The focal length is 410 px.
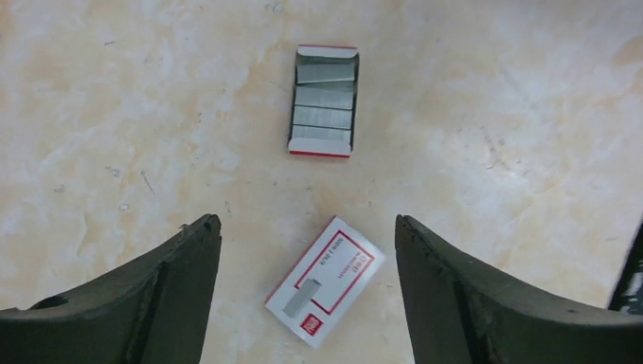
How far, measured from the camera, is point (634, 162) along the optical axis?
0.258 metres

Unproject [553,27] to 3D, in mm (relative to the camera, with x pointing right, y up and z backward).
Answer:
(152, 101, -270)

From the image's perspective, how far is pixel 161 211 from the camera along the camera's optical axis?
0.260 metres

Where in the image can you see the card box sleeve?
(325, 281)

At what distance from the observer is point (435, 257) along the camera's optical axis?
0.344ft

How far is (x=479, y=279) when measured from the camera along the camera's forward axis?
3.54 inches

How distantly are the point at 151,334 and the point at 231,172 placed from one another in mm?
185

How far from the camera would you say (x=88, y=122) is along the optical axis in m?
0.269

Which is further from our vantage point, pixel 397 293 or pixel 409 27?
pixel 409 27

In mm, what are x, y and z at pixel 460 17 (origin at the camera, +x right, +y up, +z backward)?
(93, 110, -272)

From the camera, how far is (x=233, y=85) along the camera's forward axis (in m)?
0.269

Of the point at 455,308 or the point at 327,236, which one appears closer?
the point at 455,308

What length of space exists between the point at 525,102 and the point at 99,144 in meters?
0.279

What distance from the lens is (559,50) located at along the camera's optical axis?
26.8cm

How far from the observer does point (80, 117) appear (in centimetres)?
26.9

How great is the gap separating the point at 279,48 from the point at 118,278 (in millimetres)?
216

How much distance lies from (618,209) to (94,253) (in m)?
0.329
